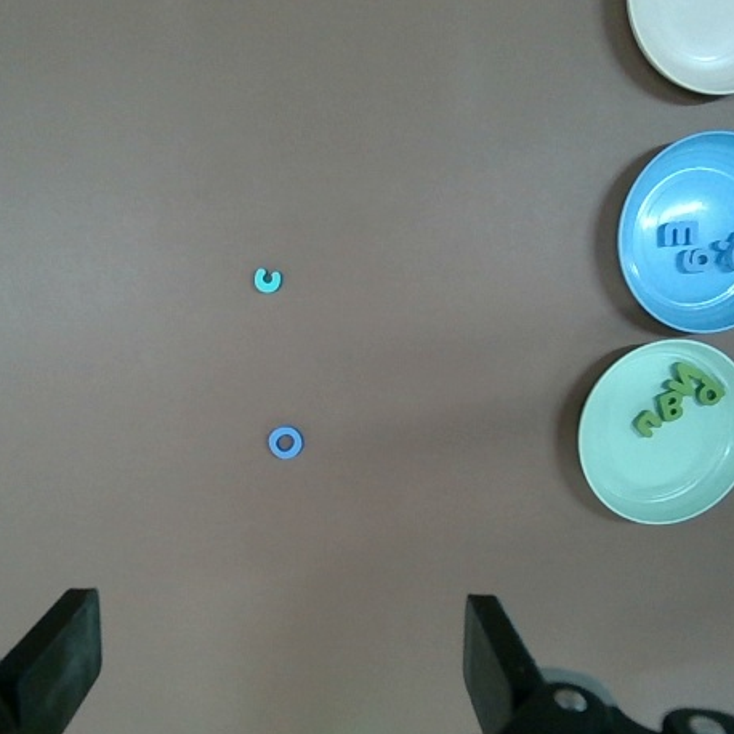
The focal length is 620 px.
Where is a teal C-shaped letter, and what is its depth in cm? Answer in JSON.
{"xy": [270, 281], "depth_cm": 60.6}
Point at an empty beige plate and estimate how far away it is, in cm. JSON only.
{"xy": [710, 39], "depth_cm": 61.0}
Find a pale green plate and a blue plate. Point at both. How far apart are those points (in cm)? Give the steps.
Pale green plate: at (654, 481), depth ≈ 67.4 cm
Blue plate: at (704, 175), depth ≈ 62.7 cm
Offset in the image plane ≈ 32.0 cm
Depth offset = 67.4 - 62.7 = 4.7 cm
Distance = sqrt(offset in the image plane^2 + depth offset^2) = sqrt(32.0^2 + 4.7^2) = 32.3 cm
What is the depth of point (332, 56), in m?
0.583
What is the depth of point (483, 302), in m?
0.631
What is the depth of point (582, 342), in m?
0.647
